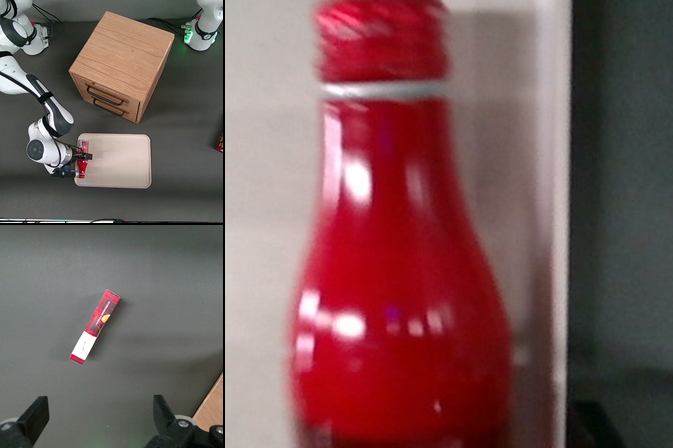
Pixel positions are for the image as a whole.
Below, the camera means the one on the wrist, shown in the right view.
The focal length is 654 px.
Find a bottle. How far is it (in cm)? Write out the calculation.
Location: (401, 342)
Endpoints: (296, 294), (498, 294)
Apparent size = 498 − 296 = 202 px
Real size ≈ 4.7 cm
Distance from the camera = focal length × real size / apparent size = 654 × 4.7 / 202 = 15.2 cm
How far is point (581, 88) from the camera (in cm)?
16.9
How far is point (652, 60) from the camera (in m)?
0.16
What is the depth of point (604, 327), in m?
0.18
